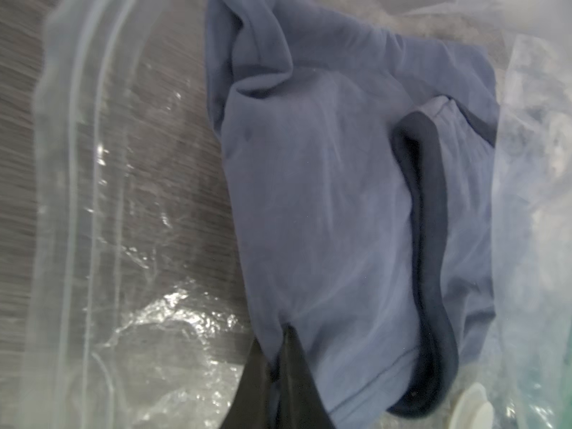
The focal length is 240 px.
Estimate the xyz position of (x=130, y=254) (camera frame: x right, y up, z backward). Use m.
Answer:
(-0.072, -0.017, -0.105)

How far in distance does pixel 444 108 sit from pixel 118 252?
0.22 m

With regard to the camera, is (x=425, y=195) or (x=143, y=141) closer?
(x=143, y=141)

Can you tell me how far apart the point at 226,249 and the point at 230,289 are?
0.066 feet

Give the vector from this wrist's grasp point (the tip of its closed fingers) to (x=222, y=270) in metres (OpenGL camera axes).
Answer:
(-0.026, 0.021, -0.029)

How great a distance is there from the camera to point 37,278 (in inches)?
3.52

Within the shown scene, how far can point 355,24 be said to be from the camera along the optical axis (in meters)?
0.14

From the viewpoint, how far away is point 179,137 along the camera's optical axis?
0.12 m

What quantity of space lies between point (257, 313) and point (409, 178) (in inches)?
4.58

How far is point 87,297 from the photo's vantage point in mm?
97

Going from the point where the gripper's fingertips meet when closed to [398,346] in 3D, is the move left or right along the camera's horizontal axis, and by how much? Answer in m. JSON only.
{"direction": "right", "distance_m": 0.077}

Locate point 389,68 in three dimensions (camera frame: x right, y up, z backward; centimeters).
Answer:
(6.8, 9.1, -16.5)

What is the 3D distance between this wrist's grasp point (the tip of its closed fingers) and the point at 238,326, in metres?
0.04

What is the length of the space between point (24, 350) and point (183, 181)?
0.292ft

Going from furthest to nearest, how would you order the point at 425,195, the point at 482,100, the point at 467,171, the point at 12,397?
1. the point at 482,100
2. the point at 467,171
3. the point at 425,195
4. the point at 12,397

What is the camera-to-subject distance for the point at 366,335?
0.13 m

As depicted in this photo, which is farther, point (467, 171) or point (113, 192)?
point (467, 171)

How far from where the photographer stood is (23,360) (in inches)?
3.44

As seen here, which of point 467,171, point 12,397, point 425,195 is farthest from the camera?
point 467,171

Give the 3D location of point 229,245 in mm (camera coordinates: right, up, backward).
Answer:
(-31, -15, -127)

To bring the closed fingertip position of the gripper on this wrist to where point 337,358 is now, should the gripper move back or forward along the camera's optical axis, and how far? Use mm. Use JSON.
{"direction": "forward", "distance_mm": 23}

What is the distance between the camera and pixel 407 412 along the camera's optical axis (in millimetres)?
172

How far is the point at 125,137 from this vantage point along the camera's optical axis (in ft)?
0.34

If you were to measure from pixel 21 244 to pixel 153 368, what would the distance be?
7.4cm

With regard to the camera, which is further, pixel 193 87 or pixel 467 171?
pixel 467 171

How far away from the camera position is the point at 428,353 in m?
0.18

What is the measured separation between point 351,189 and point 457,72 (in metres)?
0.15
